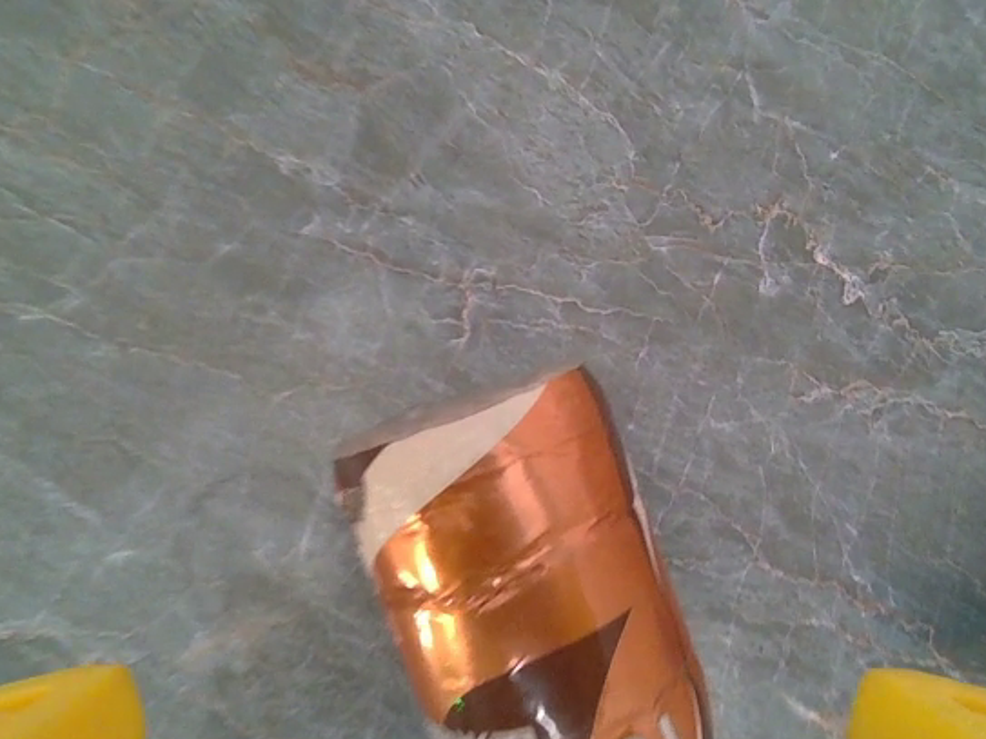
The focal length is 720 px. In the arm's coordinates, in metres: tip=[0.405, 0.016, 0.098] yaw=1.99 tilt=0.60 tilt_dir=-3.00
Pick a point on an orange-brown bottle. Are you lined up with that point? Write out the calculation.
Orange-brown bottle: at (496, 509)
Where the gripper would land, going straight down: (464, 662)
Offset right in the picture ≈ 0.005 m
Offset up in the picture ≈ 0.026 m
Picture right, in the arm's axes = (cos(yaw), sin(yaw)) = (cos(1.99), sin(1.99)) = (-0.407, 0.913)
Picture up, in the arm's axes = (-sin(yaw), cos(yaw)) = (-0.913, -0.407)
Move = offset right × picture right + offset up × picture up = 0.005 × (-0.407, 0.913) + 0.026 × (-0.913, -0.407) = (-0.026, -0.006) m
New position = tip + move = (0.405, 0.016) + (-0.026, -0.006) = (0.379, 0.010) m
Length of the move = √((-0.026)² + (-0.006)²) = 0.027 m
Lined up (within 0.02 m)? 0.027 ≥ 0.02, so no
